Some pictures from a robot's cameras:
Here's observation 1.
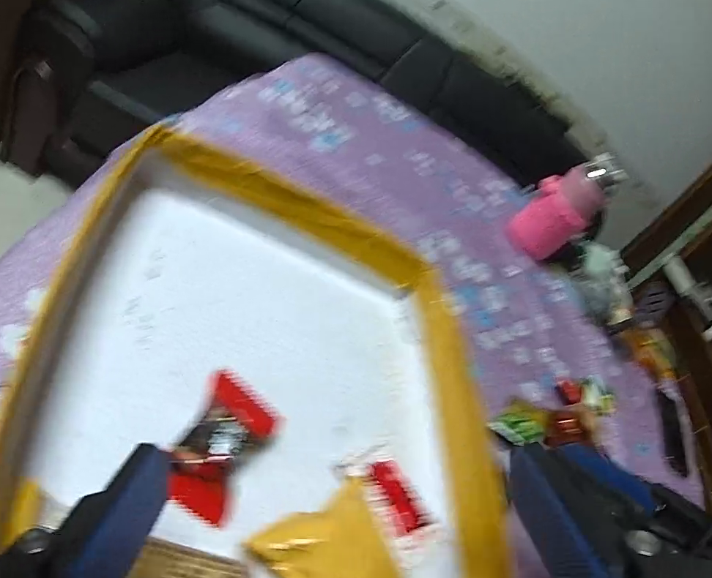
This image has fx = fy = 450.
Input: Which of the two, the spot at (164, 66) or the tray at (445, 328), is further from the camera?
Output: the spot at (164, 66)
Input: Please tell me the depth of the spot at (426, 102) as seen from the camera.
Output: 142.9 centimetres
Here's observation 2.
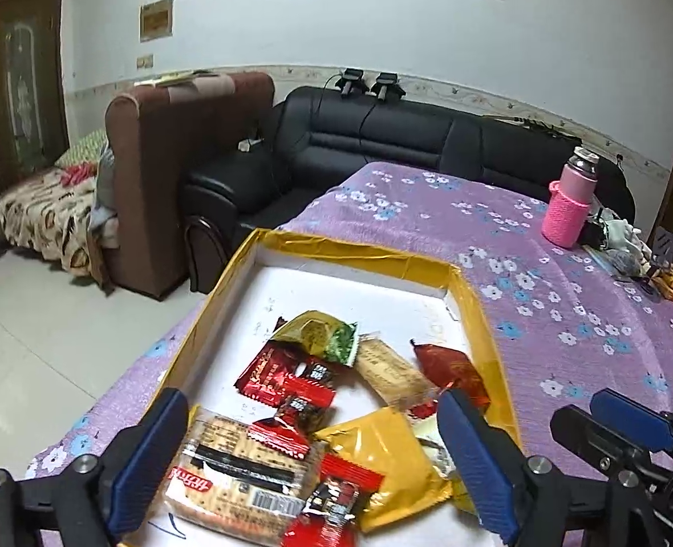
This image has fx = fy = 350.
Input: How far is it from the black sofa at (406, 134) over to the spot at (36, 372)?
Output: 188.5 centimetres
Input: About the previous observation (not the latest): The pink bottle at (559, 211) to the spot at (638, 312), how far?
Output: 22.0 centimetres
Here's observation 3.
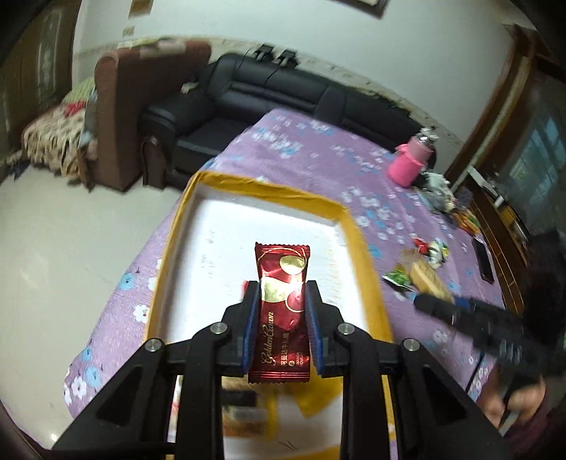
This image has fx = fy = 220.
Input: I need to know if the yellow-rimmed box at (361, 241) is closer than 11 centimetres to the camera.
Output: no
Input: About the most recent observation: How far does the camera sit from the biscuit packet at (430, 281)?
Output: 14.5 centimetres
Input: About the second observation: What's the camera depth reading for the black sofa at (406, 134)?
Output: 146.7 centimetres
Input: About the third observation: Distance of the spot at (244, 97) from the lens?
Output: 123.7 centimetres
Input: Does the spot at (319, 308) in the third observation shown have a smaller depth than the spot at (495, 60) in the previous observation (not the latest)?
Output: yes
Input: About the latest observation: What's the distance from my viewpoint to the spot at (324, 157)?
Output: 50.1 centimetres
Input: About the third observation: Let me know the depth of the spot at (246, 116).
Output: 128.4 centimetres
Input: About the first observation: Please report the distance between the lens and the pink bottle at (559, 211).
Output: 57.4 centimetres
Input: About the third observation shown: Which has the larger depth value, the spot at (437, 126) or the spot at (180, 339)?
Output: the spot at (437, 126)
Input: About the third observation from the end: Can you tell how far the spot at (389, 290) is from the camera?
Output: 34.0 centimetres
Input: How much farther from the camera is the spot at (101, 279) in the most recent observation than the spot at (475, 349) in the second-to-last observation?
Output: 49.1 centimetres
